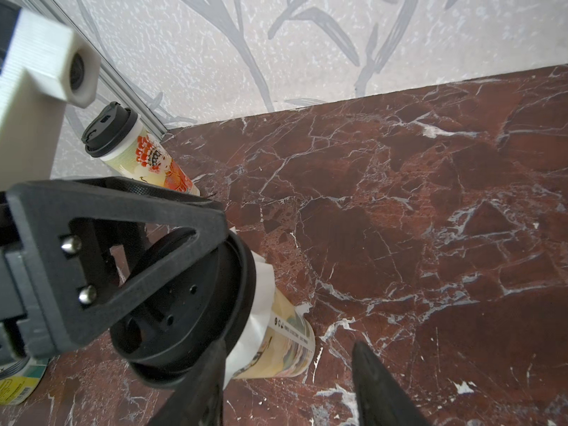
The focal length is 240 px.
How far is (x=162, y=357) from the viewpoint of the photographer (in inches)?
4.47

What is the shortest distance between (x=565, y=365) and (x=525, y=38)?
394 millimetres

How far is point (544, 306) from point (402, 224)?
135mm

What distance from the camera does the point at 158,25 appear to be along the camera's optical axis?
49.2cm

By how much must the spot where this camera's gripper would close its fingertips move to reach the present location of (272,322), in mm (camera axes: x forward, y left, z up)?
(61, 9, -16)

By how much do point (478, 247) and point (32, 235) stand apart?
1.109 ft

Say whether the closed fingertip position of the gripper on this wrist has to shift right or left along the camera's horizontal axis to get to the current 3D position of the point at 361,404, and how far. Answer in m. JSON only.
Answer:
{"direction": "right", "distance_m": 0.026}

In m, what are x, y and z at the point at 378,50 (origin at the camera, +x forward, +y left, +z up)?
(0.407, -0.162, 0.257)

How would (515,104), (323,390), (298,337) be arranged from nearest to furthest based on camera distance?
(298,337) → (323,390) → (515,104)

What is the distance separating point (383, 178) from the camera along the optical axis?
0.337 meters

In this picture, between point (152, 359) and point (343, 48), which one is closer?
point (152, 359)

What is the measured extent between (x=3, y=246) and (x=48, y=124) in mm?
69

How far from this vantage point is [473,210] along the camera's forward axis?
269 mm

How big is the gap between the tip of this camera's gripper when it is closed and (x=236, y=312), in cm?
4.0

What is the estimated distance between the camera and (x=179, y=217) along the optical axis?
120mm

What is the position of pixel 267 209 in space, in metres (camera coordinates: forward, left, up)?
(0.393, 0.026, 0.004)

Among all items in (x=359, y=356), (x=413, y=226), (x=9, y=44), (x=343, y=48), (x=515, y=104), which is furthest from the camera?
(x=343, y=48)

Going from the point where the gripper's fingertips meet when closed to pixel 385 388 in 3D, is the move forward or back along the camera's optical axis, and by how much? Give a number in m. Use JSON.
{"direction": "back", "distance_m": 0.027}

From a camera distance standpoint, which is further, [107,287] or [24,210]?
[107,287]

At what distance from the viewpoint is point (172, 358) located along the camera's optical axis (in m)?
0.115

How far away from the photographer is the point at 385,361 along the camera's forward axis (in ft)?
0.751

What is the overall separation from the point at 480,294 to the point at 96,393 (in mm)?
497

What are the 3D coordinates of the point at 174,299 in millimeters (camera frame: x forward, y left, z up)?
(130, 59, -44)

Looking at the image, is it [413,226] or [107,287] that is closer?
[107,287]

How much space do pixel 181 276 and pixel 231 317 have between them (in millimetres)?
38

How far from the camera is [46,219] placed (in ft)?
0.303

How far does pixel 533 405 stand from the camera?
0.179 metres
